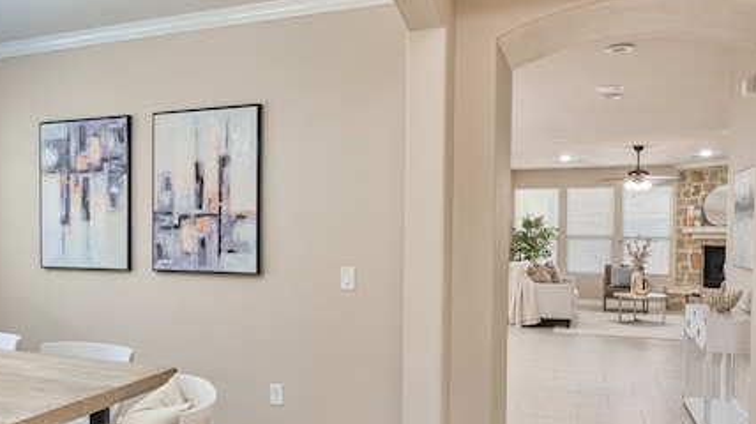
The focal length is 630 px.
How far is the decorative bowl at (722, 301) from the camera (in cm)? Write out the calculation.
Endpoints: (701, 295), (743, 295)
True size ≈ 26.9 cm
Apparent size = 743 - 701 = 42 px
Depth = focal length × true size / apparent size = 630 × 26.9 / 42 = 403.5 cm
